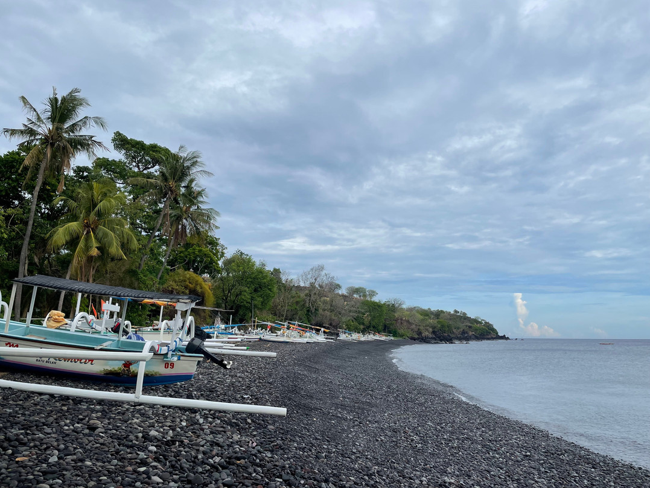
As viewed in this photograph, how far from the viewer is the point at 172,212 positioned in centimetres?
3112

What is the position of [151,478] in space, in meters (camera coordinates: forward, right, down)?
(4.50, -1.93, 2.62)

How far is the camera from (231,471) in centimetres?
510

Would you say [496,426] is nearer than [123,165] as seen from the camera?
Yes

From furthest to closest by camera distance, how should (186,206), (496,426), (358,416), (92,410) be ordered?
(186,206) > (496,426) > (358,416) > (92,410)

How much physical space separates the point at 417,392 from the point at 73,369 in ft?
44.6

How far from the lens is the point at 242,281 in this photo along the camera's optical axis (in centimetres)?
4504

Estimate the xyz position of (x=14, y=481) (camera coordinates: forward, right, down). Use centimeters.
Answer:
(393, -302, 231)

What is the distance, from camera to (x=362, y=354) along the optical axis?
1630 inches

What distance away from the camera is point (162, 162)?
35857 millimetres

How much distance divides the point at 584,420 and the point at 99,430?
57.5ft

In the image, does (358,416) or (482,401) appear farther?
(482,401)

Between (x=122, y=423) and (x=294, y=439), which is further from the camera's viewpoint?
(x=294, y=439)

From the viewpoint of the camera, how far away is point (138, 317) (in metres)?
28.0

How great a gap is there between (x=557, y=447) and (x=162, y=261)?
30900 mm

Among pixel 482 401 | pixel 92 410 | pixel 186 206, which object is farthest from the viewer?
pixel 186 206

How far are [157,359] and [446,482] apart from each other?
638 centimetres

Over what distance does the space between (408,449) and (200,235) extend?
2892cm

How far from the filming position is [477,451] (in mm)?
9550

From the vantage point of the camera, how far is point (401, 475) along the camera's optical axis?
6.78 meters

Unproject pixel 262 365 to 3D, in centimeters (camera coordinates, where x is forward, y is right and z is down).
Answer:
(1689, -263, 507)

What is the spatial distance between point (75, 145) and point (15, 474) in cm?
2436

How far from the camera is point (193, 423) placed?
255 inches
